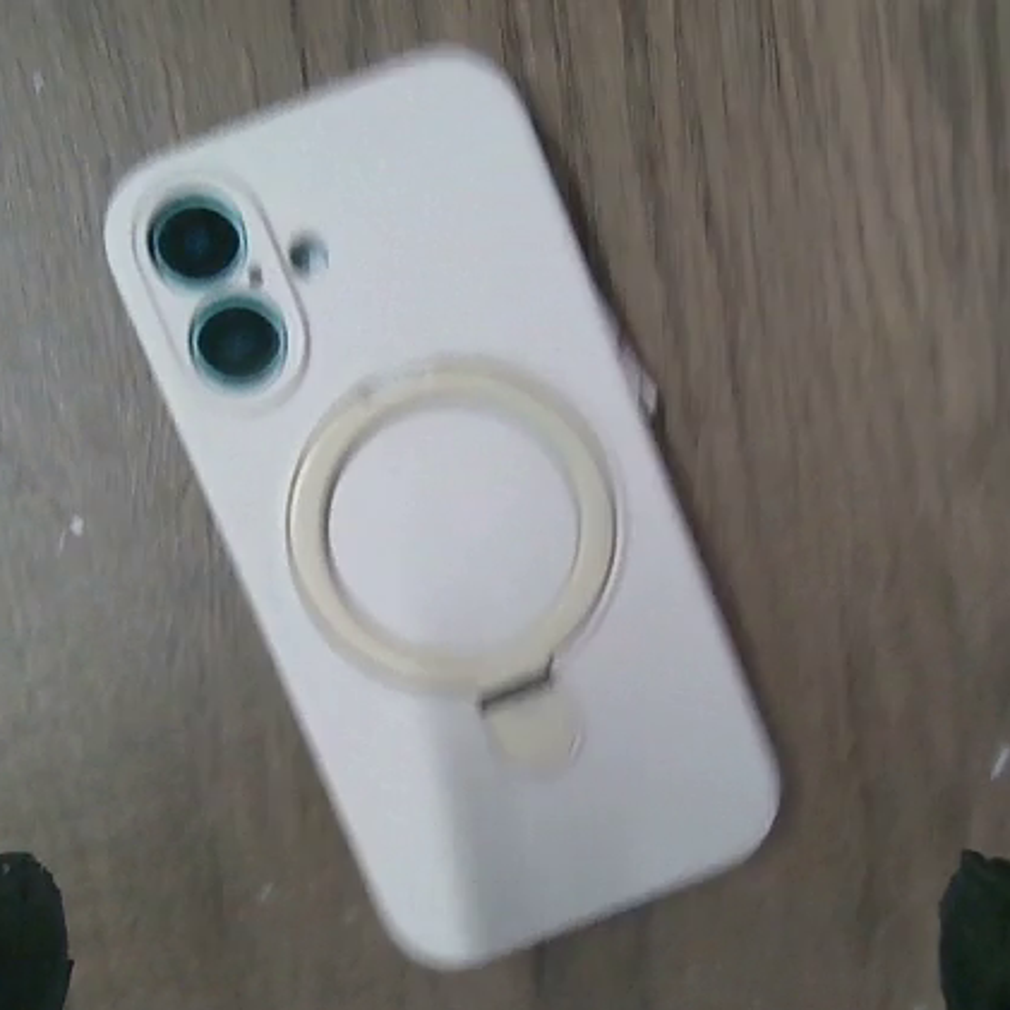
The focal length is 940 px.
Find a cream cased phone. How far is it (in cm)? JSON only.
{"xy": [445, 516], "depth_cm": 16.1}
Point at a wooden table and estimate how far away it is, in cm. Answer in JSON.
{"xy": [948, 337], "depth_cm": 17.3}
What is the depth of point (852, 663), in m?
0.177
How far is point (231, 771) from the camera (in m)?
0.177
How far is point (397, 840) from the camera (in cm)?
16.6
